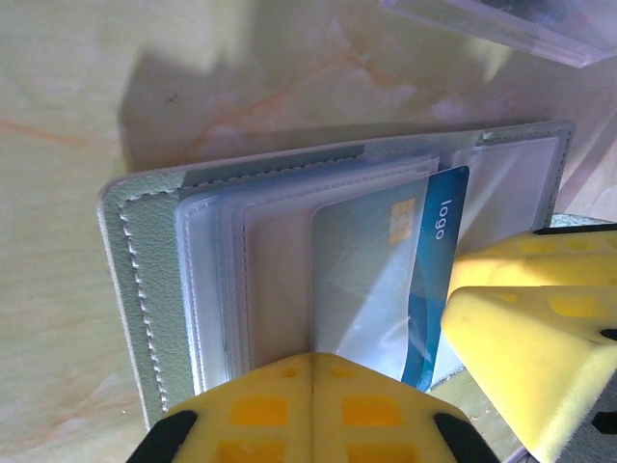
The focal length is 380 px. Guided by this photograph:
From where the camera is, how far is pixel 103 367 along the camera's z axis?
3.02 inches

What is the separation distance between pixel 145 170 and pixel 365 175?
0.046 metres

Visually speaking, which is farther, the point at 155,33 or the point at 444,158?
the point at 444,158

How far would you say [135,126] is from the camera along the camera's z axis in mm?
64

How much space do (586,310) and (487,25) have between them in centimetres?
7.8

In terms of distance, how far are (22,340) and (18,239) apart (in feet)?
0.063

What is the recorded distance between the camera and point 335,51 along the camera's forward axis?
80mm

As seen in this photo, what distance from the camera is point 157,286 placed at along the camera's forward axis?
0.072m

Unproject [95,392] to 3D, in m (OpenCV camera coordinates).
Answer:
(-0.044, 0.033, 0.078)

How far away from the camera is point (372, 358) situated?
0.368 feet

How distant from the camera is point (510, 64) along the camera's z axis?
0.115 m

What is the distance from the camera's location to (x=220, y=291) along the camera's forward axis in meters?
0.075

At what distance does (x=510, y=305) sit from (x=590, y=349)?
19 millimetres

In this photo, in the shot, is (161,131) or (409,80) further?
(409,80)

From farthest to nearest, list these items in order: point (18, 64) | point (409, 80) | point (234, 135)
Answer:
point (409, 80) → point (234, 135) → point (18, 64)

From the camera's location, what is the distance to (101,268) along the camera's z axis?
69 mm

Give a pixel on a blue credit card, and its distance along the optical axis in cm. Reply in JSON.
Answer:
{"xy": [439, 256], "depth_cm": 11.2}

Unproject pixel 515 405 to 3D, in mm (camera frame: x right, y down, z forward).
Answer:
(49, 42, 89)
